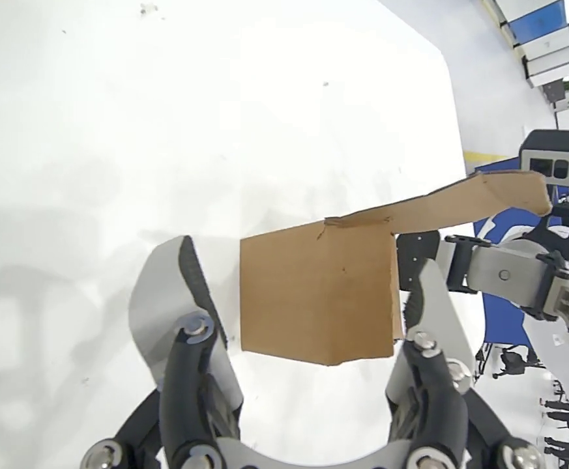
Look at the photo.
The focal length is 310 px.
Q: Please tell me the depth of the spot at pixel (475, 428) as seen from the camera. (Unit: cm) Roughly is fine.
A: Around 7 cm.
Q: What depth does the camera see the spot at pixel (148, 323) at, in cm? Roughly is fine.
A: It's about 9 cm away.
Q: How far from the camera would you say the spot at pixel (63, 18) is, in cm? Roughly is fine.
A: That's 17 cm.
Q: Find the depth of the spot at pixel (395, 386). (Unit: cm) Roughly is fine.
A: It's about 8 cm away.
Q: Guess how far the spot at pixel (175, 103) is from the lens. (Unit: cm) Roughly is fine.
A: 21 cm, roughly.
